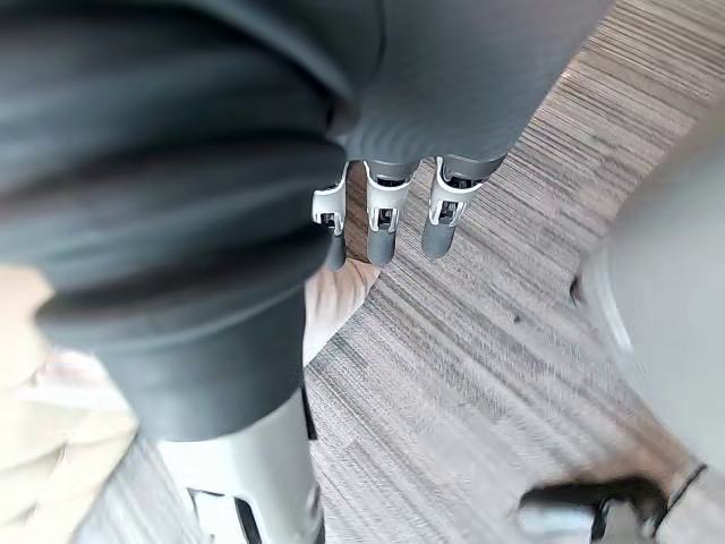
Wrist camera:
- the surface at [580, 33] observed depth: 0.062m
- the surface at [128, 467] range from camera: 0.955m
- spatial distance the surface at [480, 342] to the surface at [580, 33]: 0.541m
